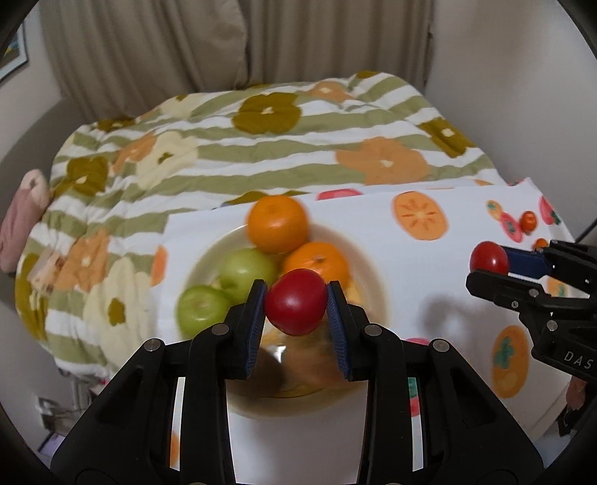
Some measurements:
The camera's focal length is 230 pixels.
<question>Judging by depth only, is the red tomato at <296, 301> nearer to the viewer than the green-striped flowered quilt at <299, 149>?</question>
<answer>yep</answer>
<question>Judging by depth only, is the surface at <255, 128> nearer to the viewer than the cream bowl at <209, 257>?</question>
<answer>nope</answer>
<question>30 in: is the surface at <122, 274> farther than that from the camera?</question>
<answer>nope</answer>
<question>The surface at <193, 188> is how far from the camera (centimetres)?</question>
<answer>about 59.5 cm</answer>
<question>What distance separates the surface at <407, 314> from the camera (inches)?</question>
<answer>about 8.1 in</answer>
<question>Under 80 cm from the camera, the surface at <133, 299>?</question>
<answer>yep</answer>
